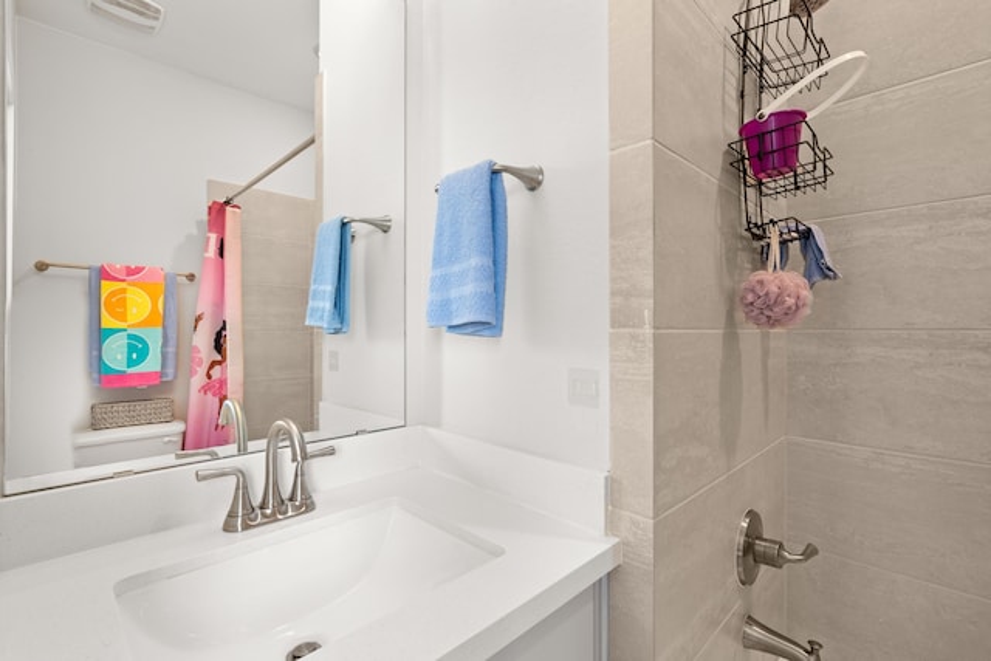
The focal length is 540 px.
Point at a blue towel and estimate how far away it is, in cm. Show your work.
Position in the image: (469, 253)
Edges: (465, 333), (474, 166)
Span in pixels = √((474 - 465)² + (333 - 166)²) = 167 px
True span ≈ 34.3 cm
Distance = focal length × true span / span in pixels = 540 × 34.3 / 167 = 110.9 cm
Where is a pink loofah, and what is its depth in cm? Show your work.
Position in the image: (774, 293)
Edges: (773, 225), (776, 327)
Span in pixels = √((776 - 773)² + (327 - 225)²) = 102 px
True span ≈ 21.0 cm
Distance = focal length × true span / span in pixels = 540 × 21.0 / 102 = 111.2 cm
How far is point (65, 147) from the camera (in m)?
0.95
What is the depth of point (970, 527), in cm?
120.3
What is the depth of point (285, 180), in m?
1.23
